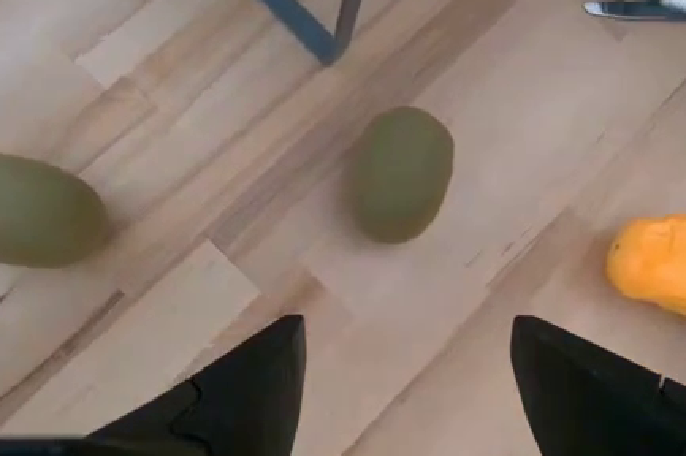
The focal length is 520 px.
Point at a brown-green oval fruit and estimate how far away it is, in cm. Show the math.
Location: (15, 209)
Opposite edges: (8, 264), (29, 158)
Span in the image = √((29 − 8)² + (264 − 158)²) = 108 px
True span ≈ 4.9 cm
Depth = focal length × true span / span in the image = 520 × 4.9 / 108 = 23.6 cm
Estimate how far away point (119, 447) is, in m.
0.04
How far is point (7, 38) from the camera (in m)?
0.27
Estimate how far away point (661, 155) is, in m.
0.32
